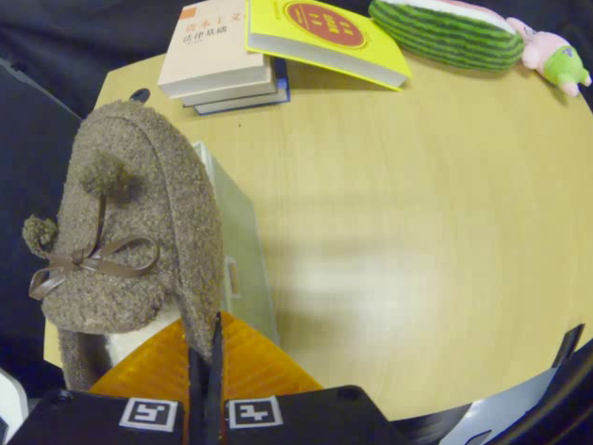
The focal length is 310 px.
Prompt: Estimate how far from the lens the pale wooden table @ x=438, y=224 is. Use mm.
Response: About 371 mm

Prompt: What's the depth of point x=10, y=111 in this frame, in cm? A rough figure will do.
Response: About 54 cm

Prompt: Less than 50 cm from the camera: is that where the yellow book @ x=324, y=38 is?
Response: Yes

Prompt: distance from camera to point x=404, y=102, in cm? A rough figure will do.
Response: About 44 cm

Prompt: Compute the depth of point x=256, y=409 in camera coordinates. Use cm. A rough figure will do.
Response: About 7 cm

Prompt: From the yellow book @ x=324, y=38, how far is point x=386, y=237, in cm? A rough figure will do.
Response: About 32 cm

